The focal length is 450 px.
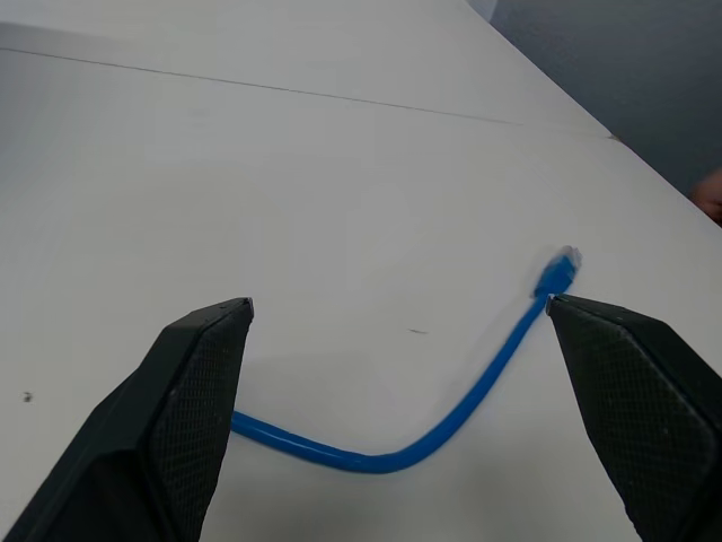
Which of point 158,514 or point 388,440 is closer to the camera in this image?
point 158,514

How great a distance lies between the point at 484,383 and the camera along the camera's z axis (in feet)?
0.54

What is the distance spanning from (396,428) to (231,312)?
78mm

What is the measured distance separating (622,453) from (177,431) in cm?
7.1

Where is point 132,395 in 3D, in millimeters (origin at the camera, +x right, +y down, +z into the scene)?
(-31, 17, 62)

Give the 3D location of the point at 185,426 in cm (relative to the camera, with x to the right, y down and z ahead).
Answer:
(-2.5, 2.3, 6.6)

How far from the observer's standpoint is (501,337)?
0.18 m

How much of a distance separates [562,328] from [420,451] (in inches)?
2.65

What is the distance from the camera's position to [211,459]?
75 millimetres

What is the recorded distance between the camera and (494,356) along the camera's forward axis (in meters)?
0.17

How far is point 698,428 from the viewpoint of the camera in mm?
59

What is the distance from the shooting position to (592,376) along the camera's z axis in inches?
3.28

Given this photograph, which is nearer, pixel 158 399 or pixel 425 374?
pixel 158 399

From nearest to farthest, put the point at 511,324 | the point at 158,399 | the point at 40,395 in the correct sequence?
1. the point at 158,399
2. the point at 40,395
3. the point at 511,324

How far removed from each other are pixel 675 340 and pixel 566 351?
25mm

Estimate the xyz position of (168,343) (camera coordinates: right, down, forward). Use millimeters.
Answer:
(-30, 12, 72)

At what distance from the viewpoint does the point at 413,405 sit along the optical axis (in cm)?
15.1

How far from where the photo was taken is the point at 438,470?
5.30 inches

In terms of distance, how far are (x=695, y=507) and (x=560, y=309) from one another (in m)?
0.04

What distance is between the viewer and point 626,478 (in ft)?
0.24

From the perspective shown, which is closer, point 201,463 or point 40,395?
point 201,463

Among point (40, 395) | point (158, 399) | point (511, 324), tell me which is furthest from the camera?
point (511, 324)

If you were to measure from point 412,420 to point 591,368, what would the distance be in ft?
0.25
